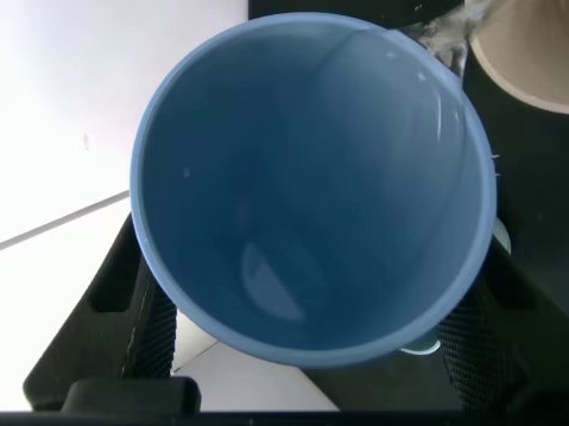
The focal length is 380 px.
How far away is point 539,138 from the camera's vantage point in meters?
0.234

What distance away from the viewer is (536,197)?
249 mm

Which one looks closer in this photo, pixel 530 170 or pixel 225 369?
pixel 530 170

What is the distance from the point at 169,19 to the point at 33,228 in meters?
0.247

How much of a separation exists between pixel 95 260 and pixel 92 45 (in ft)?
0.764

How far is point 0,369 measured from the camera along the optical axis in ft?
1.431

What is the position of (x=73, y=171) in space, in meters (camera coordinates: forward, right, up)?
(0.373, -0.213, 0.042)

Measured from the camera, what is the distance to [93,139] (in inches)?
14.65

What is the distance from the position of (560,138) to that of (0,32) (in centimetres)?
40.4

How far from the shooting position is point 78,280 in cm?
43.3

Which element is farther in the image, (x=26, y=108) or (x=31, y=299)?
(x=31, y=299)

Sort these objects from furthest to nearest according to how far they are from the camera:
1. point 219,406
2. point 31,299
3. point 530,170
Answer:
point 219,406, point 31,299, point 530,170

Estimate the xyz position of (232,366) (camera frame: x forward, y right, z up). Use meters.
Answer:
(0.679, -0.094, -0.273)

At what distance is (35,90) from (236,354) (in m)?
0.541

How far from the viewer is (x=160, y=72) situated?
37.9cm

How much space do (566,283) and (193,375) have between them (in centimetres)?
58.1

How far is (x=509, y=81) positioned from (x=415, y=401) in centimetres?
39.6

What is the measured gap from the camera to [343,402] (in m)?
0.592

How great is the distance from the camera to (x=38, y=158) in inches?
13.86

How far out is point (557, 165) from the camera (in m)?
0.233

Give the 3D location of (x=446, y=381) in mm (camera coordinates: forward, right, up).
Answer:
(384, 157, -165)

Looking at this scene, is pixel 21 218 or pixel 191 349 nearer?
pixel 21 218

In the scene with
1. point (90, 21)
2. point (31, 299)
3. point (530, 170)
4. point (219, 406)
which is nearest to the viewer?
point (530, 170)
